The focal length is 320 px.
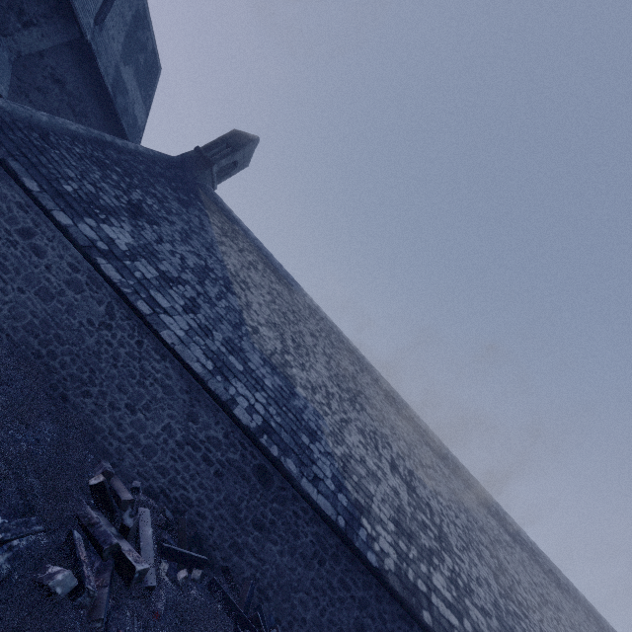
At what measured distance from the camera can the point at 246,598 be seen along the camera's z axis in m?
6.79

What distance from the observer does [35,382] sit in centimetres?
671

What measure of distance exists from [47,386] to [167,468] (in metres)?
3.19

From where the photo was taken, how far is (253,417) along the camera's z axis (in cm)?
817

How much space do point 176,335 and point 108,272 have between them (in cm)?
226

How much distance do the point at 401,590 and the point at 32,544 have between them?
8.04m

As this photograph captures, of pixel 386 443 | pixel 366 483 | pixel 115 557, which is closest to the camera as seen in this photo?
pixel 115 557

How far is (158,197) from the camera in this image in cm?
1191

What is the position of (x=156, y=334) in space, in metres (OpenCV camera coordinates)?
(-3.95, 0.45, 7.84)

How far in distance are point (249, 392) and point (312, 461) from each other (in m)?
2.56

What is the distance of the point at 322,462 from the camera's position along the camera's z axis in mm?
8898

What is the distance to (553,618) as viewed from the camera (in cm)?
1267

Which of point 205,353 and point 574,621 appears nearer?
point 205,353

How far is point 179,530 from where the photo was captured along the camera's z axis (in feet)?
22.4

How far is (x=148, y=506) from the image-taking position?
6.47m

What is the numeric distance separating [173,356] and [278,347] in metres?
3.89

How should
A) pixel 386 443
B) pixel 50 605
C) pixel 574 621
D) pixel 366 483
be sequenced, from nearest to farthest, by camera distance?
pixel 50 605
pixel 366 483
pixel 386 443
pixel 574 621

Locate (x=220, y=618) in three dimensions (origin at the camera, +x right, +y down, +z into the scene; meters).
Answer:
(-1.69, 5.36, 5.59)

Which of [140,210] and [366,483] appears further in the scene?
[140,210]

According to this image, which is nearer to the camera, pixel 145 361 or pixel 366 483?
pixel 145 361

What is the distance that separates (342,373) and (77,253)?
9.82 m

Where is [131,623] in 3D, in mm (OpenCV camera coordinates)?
(-2377, 3970, 4078)

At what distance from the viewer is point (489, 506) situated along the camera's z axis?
1566 cm
